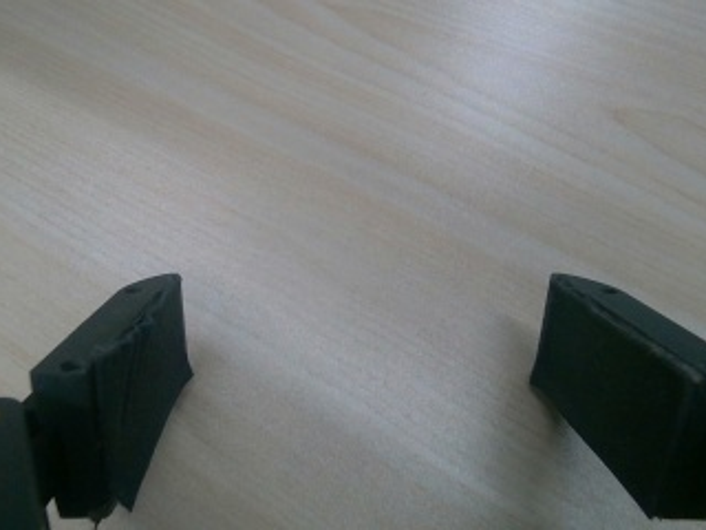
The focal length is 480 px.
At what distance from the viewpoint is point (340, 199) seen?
0.413ft

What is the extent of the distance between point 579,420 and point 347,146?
0.087m

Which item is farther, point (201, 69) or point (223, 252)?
point (201, 69)

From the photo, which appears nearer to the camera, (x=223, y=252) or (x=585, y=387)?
(x=585, y=387)

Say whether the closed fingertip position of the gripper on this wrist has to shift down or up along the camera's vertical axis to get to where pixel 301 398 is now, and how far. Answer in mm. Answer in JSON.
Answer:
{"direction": "down", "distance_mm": 22}

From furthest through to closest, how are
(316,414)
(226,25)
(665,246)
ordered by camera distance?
1. (226,25)
2. (665,246)
3. (316,414)

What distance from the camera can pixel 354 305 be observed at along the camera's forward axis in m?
0.113

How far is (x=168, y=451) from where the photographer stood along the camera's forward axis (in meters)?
0.097

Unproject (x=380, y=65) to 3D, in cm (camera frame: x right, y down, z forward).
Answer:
(0.8, -6.1, 14.8)

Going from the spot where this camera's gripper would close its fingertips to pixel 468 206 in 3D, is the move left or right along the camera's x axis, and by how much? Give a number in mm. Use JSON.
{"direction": "right", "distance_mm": 30}

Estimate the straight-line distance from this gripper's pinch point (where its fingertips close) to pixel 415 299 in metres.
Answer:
0.015

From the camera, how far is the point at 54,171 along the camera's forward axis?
0.123 metres

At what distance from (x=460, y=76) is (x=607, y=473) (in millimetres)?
112

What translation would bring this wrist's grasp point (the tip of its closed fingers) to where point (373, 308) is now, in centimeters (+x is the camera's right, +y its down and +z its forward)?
(0.5, 0.4, 0.1)

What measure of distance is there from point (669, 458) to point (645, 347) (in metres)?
0.014

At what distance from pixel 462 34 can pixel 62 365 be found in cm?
14.9

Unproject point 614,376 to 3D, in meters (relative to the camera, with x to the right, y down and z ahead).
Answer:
(0.038, 0.016, 0.074)

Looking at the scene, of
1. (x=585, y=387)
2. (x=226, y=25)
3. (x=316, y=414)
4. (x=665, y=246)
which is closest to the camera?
(x=585, y=387)

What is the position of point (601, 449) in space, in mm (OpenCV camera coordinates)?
(38, 29, 77)

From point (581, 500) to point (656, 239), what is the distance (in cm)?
6.8

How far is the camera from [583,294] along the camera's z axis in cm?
8.1

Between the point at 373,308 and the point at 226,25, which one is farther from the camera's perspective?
the point at 226,25

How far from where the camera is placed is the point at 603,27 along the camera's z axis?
0.530ft

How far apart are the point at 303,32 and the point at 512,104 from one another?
69 mm

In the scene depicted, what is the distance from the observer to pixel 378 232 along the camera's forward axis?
122 millimetres

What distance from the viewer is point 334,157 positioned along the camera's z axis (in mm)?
132

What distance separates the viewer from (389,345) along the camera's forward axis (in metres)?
0.110
